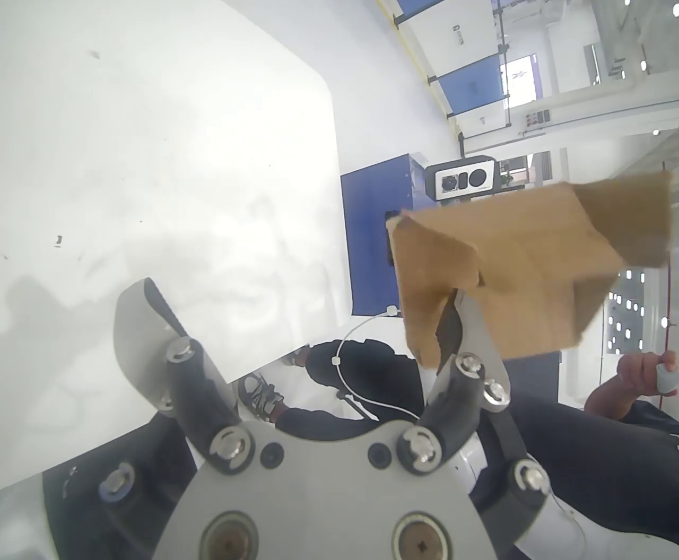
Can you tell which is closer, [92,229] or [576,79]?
[92,229]

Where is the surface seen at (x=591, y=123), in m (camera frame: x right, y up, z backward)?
(4.530, 2.697, -3.936)

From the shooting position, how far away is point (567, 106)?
4088 millimetres

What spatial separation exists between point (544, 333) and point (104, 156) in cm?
40.8

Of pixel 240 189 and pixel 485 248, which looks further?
pixel 240 189

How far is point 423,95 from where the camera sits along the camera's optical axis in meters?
3.714

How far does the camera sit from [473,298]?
0.118 meters

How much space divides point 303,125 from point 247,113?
15.1 centimetres

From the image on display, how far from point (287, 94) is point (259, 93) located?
0.080 m

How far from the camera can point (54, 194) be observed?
223mm

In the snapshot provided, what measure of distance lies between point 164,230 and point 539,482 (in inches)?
14.68

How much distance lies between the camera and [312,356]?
117.1 centimetres

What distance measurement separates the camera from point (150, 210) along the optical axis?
11.56 inches

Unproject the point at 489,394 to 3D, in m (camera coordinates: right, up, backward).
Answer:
(0.049, -0.035, -0.075)

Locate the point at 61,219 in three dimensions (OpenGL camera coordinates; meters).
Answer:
(-0.259, 0.058, -0.227)

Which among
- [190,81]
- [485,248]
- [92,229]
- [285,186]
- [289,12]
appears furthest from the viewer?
[289,12]

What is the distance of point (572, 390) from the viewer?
193.77 inches

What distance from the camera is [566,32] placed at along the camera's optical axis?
3712mm

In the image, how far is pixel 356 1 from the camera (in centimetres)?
222.7

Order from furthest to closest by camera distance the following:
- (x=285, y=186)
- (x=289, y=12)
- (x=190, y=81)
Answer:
(x=289, y=12), (x=285, y=186), (x=190, y=81)

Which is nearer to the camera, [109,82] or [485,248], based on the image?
[485,248]

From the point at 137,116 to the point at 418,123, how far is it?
13.298 feet
